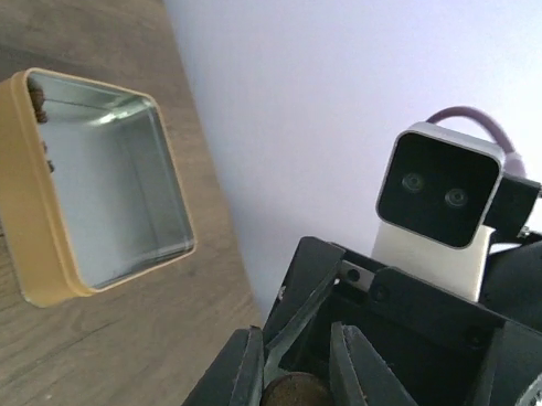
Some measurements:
The 3D distance between the spot at (528, 185) and the spot at (516, 116) comes to 556 millimeters.
The 3D distance between the spot at (106, 207) and the spot at (194, 39) comes to 427 millimeters.
The 3D distance between the spot at (128, 371) and the spot at (393, 182) comes to 354 millimeters.
From the lens, the spot at (516, 116) is about 636 millimeters away.
